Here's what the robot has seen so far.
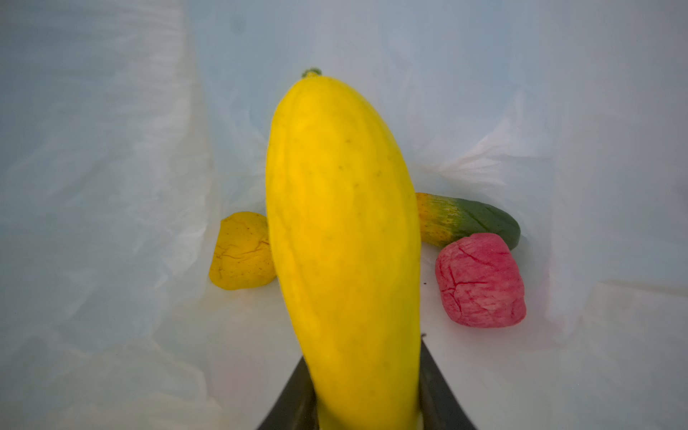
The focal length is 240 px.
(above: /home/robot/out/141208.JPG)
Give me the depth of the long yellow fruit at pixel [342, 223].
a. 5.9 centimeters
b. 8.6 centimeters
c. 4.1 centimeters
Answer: a. 5.9 centimeters
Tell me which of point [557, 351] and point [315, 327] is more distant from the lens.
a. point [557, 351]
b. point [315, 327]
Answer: a. point [557, 351]
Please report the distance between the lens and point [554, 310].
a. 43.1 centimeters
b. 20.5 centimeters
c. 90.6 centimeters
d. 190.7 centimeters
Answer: b. 20.5 centimeters
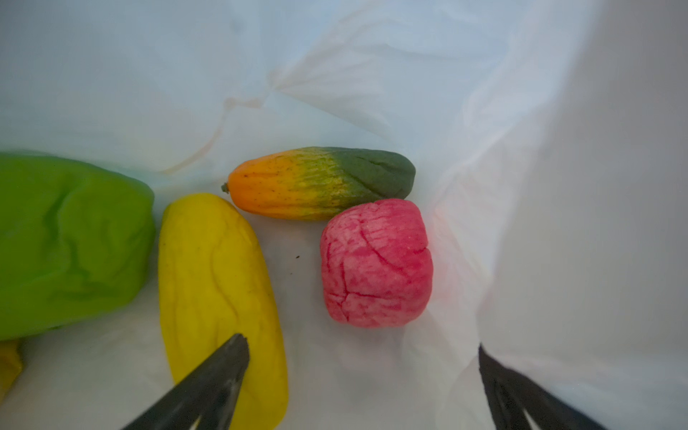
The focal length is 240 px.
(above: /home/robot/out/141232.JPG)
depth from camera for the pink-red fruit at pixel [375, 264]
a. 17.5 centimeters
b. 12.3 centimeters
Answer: b. 12.3 centimeters
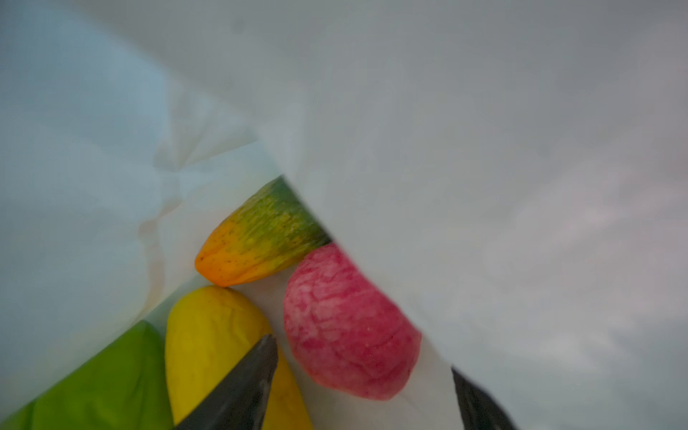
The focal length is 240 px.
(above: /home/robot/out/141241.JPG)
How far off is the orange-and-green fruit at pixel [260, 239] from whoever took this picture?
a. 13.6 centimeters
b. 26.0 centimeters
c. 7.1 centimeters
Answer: a. 13.6 centimeters
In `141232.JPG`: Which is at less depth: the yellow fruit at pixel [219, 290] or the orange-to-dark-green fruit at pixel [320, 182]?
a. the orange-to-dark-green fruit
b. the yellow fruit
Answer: b. the yellow fruit
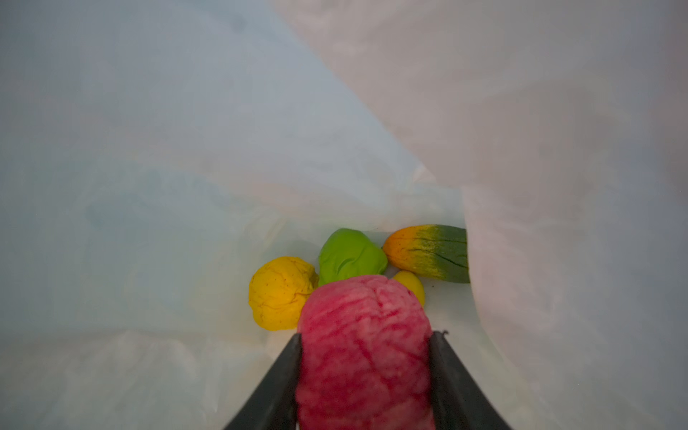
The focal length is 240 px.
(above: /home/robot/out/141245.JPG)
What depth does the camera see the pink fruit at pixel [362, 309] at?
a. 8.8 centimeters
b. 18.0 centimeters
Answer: a. 8.8 centimeters
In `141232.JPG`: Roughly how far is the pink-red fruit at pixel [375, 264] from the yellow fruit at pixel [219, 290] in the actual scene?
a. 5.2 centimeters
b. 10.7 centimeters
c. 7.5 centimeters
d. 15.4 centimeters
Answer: c. 7.5 centimeters
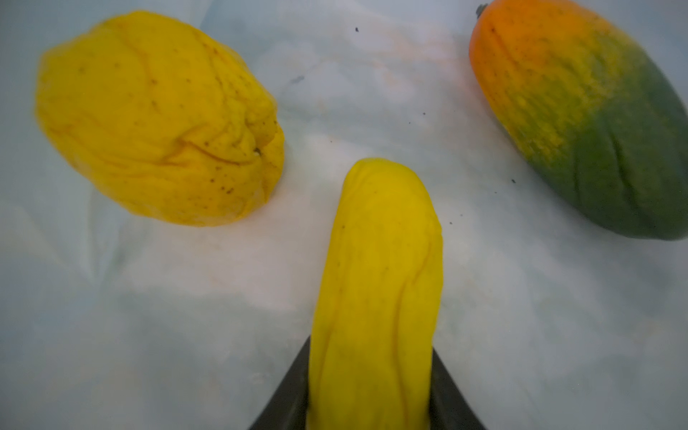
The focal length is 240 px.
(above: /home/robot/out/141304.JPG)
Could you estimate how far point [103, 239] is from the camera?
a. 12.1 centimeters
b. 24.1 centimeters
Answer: a. 12.1 centimeters
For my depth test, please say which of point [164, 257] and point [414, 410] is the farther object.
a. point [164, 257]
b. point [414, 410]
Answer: a. point [164, 257]
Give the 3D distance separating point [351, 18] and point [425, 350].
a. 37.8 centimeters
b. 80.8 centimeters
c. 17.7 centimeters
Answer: c. 17.7 centimeters
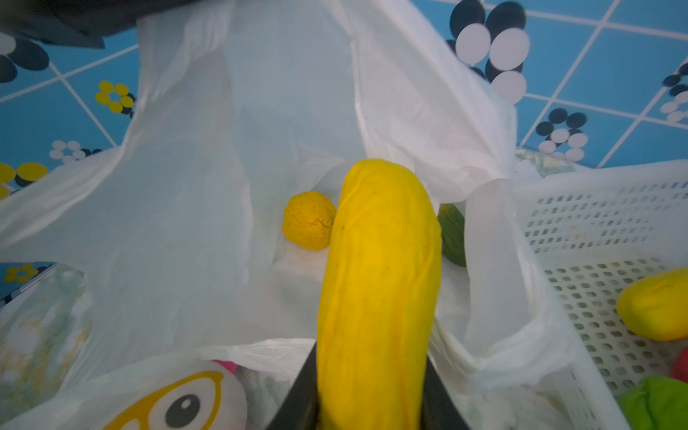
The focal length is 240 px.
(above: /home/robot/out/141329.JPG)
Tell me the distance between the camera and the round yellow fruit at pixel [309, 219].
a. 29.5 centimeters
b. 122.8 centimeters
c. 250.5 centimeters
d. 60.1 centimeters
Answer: a. 29.5 centimeters
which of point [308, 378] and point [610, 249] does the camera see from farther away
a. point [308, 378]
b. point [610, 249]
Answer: b. point [610, 249]
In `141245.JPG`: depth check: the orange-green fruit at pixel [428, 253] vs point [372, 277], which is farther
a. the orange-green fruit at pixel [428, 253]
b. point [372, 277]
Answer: a. the orange-green fruit at pixel [428, 253]
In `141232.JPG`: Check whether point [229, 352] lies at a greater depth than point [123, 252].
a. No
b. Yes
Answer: a. No
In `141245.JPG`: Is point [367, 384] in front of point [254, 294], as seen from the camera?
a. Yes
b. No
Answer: a. Yes
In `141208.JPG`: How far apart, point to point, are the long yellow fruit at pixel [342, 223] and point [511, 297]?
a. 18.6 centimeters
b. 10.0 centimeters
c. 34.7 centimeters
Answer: a. 18.6 centimeters
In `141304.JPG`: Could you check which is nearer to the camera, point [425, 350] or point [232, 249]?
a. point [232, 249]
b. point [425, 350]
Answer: b. point [425, 350]
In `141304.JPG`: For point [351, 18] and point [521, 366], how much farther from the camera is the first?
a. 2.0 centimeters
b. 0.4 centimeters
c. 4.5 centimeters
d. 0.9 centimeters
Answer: c. 4.5 centimeters
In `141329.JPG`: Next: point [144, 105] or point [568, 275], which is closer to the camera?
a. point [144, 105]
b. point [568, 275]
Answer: a. point [144, 105]
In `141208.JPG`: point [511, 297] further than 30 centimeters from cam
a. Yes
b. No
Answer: b. No
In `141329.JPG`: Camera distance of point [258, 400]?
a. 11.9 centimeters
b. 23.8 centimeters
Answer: b. 23.8 centimeters
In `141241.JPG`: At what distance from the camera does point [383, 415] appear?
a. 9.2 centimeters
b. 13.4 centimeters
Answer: b. 13.4 centimeters
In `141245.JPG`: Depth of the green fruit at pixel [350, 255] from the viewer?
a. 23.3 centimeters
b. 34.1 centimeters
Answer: a. 23.3 centimeters
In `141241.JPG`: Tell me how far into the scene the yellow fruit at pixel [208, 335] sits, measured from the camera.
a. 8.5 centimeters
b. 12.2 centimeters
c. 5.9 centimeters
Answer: b. 12.2 centimeters
